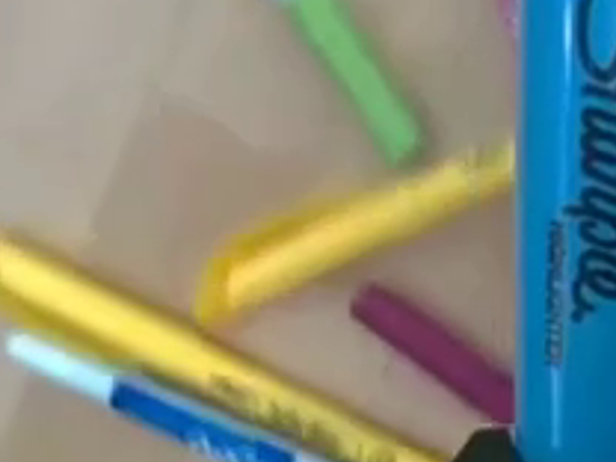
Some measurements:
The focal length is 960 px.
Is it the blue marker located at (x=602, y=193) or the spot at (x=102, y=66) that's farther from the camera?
the spot at (x=102, y=66)

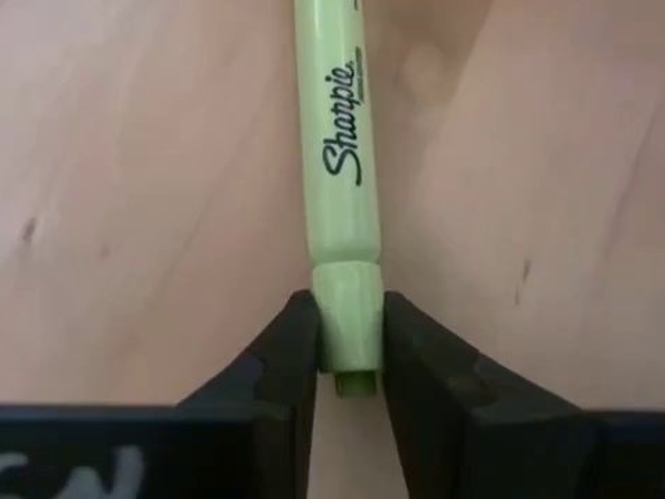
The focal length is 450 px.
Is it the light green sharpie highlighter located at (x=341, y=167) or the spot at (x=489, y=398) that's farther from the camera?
the light green sharpie highlighter located at (x=341, y=167)

